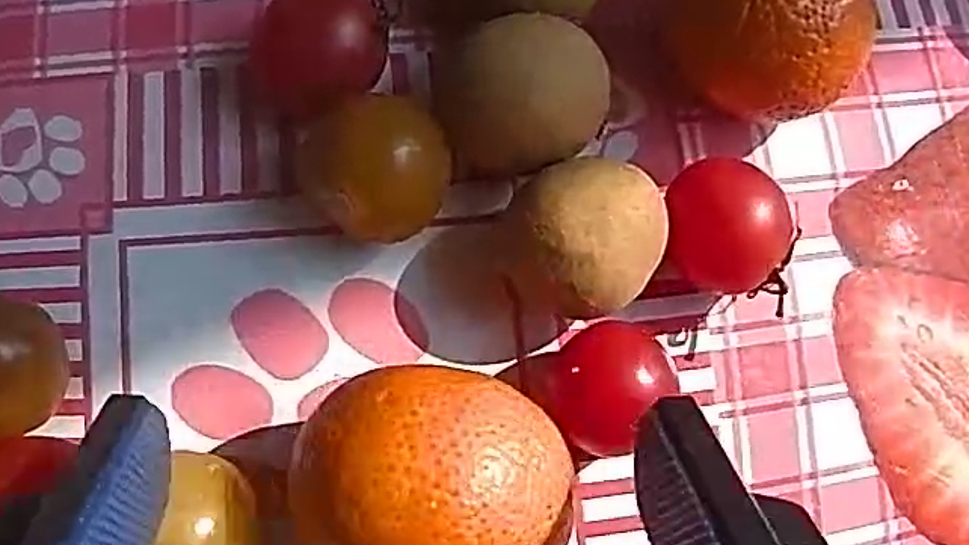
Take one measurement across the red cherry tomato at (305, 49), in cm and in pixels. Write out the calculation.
Real size ≈ 2.2 cm
Endpoints: (251, 49), (387, 49)
Apparent size = 387 − 251 = 136 px
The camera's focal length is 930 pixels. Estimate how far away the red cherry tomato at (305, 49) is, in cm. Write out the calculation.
Distance from the camera = focal length × real size / apparent size = 930 × 2.2 / 136 = 15.0 cm
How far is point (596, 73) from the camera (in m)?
0.14
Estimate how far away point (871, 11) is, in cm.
14.3
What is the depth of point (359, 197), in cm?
14.0
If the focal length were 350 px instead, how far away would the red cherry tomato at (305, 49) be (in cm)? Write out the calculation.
Distance from the camera = focal length × real size / apparent size = 350 × 2.2 / 136 = 5.7 cm
